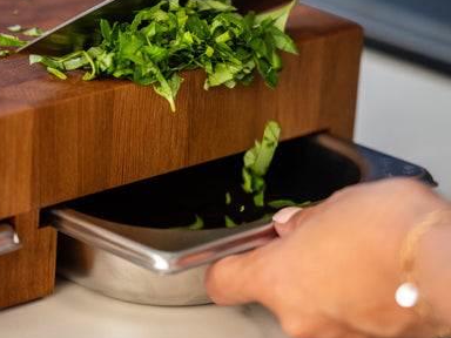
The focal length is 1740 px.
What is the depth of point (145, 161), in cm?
83.6
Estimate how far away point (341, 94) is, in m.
0.925
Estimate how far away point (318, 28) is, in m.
0.919
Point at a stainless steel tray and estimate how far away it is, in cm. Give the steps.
Pixel: (190, 250)
Opposite edges: (60, 271), (416, 166)
Size in the image = √((416 − 60)² + (271 − 166)²) = 371 px
Physical size ≈ 17.4 cm
Depth = focal length × physical size / size in the image = 1740 × 17.4 / 371 = 81.6 cm
